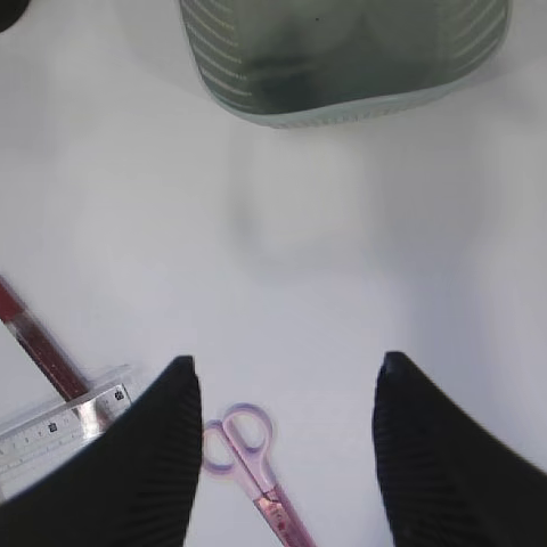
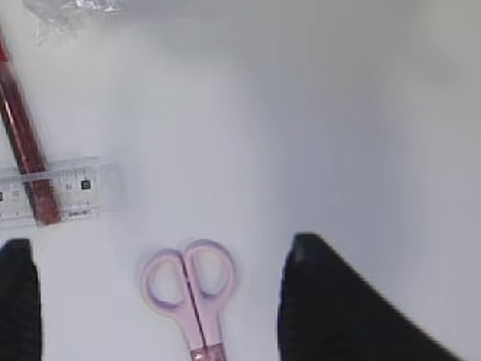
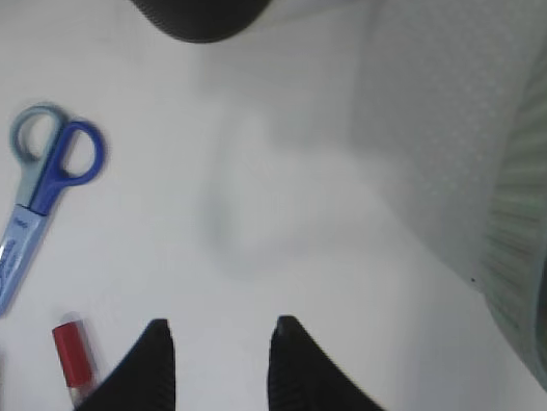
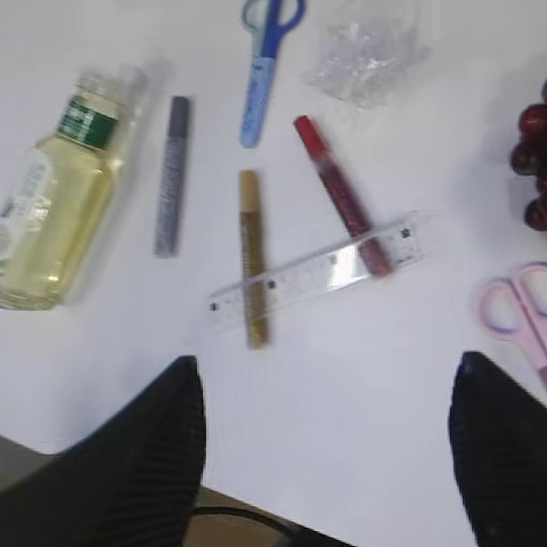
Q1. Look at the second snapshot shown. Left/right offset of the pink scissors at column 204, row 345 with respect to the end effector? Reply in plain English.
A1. The lateral offset of the pink scissors at column 204, row 345 from the gripper fingertips is 1.2 inches to the right.

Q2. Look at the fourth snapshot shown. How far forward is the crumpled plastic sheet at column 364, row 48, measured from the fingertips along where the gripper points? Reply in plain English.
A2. The forward offset of the crumpled plastic sheet at column 364, row 48 from the gripper's fingertips along the approach axis is 12.1 inches.

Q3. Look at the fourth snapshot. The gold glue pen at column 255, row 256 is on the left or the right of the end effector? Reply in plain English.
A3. Relative to the gripper, the gold glue pen at column 255, row 256 is on the left.

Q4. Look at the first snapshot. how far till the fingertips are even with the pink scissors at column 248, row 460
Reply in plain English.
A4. The pink scissors at column 248, row 460 lie ahead of the gripper tips, along the gripper axis, by 6.8 inches.

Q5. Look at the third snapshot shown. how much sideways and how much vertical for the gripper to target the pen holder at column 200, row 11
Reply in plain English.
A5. The planar move that aligns the end effector with the pen holder at column 200, row 11 is 0.2 inches to the left and 2.6 inches up.

